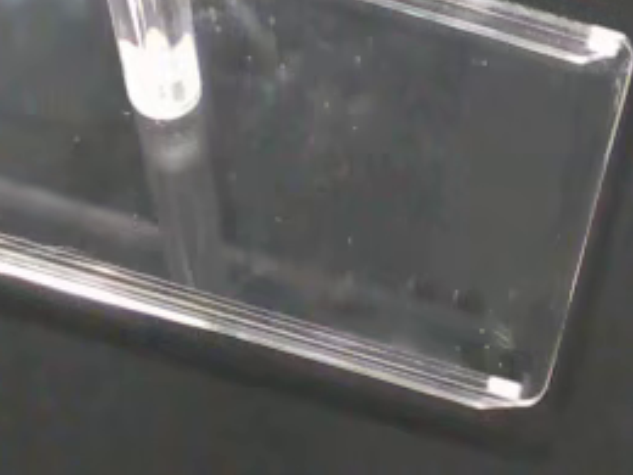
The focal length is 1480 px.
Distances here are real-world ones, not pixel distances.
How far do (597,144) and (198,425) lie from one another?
4.34 inches

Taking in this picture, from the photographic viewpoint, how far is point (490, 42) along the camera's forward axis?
34.8 cm

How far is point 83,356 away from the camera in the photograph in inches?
12.42

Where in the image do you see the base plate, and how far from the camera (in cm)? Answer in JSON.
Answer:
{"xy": [395, 210], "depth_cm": 32.9}

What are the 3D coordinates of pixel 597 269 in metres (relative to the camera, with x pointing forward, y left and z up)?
(0.324, -0.062, -0.007)

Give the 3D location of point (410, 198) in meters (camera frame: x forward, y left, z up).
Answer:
(0.331, -0.021, 0.009)

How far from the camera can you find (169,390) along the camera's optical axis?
0.31 meters

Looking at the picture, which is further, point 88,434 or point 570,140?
point 570,140

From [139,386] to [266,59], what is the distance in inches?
3.25

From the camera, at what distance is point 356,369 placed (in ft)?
1.03

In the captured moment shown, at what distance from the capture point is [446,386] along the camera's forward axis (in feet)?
1.03

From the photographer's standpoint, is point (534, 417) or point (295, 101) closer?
point (534, 417)

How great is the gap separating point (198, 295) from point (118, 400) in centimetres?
2.8

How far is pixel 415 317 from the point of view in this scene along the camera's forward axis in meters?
0.32

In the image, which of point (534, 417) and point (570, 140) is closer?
point (534, 417)

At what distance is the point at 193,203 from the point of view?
330 mm

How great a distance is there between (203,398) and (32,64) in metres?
0.09

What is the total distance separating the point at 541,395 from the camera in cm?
31.2
